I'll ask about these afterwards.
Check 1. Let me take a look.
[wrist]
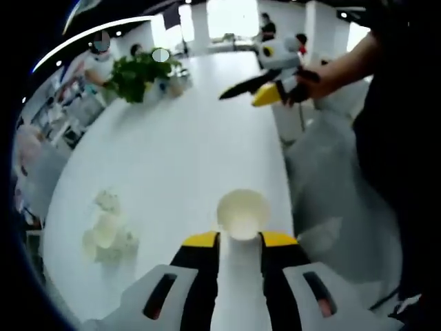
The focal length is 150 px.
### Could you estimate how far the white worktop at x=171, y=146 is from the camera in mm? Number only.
404

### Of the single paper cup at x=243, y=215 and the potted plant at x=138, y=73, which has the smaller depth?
single paper cup

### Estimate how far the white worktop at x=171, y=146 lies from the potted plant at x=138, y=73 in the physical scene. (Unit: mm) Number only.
383

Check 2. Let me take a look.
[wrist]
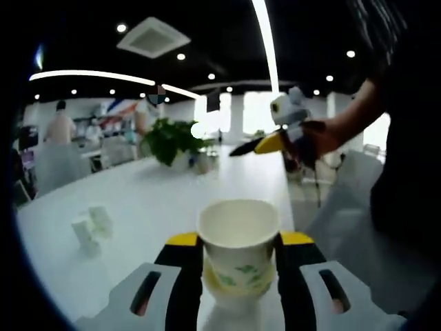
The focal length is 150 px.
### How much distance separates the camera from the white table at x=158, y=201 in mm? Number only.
443

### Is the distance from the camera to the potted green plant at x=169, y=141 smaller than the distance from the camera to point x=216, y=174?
Yep

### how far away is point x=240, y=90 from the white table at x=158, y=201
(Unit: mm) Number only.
5898

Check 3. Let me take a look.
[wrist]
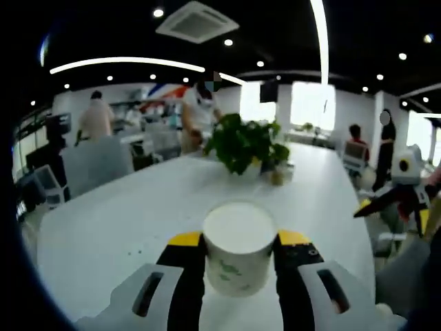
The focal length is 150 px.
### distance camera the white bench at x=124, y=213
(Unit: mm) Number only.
411

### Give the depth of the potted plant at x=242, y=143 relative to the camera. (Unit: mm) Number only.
550

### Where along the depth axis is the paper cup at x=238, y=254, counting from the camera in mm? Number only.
76

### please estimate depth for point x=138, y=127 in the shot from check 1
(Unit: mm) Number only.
492

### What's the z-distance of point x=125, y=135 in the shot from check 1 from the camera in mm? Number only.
471

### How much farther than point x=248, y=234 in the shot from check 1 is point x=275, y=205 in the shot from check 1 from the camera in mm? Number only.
112

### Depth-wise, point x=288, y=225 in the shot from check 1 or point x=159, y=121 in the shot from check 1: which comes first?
point x=288, y=225 in the shot from check 1

